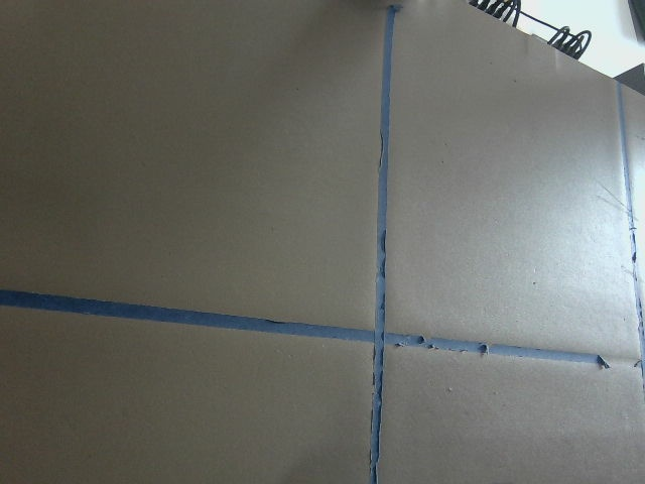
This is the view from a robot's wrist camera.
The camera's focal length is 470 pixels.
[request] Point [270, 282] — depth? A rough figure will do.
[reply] Approximately 373 millimetres.
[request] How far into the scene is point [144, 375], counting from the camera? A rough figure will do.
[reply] Approximately 318 millimetres.
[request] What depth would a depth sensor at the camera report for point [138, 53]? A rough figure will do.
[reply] Approximately 359 millimetres.
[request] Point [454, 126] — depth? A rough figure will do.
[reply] Approximately 502 millimetres.
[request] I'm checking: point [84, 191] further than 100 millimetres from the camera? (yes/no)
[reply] Yes.
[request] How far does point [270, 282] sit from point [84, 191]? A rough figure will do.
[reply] Approximately 149 millimetres.
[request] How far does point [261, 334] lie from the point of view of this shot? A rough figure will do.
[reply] Approximately 362 millimetres.
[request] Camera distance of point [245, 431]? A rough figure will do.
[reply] Approximately 342 millimetres.
